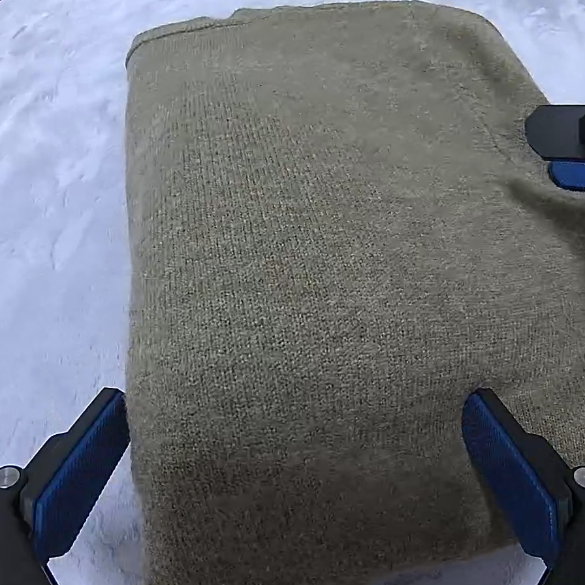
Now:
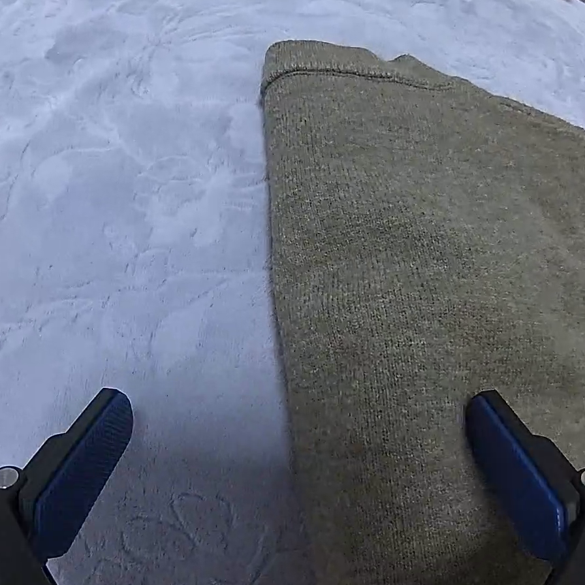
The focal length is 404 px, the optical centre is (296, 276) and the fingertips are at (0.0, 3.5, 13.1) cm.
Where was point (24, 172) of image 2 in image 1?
out of view
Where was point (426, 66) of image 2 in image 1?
[251, 9]
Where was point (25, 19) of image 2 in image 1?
out of view
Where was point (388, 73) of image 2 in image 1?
[211, 23]
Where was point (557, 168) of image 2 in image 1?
[366, 34]
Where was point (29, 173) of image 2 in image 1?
out of view
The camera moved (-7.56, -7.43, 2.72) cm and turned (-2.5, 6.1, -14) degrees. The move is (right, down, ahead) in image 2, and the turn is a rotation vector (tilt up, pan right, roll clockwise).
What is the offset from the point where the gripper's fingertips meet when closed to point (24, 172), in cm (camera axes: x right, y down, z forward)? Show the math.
In image 1: out of view, so can't triangulate
Depth by eye ~ 13.9 cm
Right of the camera ~ -11.6 cm
Down from the camera ~ -4.4 cm
From the fingertips = (right, down, depth) - fingertips = (-11.6, -4.4, 13.9) - (0.0, 3.5, 13.1) = (-11.6, -7.9, 0.8) cm
Between the fingers? no
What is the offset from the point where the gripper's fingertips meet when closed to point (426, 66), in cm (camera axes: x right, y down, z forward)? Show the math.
In image 1: (251, 9)
Lens distortion: too large to triangulate
Depth by eye ~ 17.4 cm
Right of the camera ~ 6.4 cm
Down from the camera ~ -10.5 cm
From the fingertips = (right, down, depth) - fingertips = (6.4, -10.5, 17.4) - (0.0, 3.5, 13.1) = (6.4, -14.0, 4.3) cm
Between the fingers? no
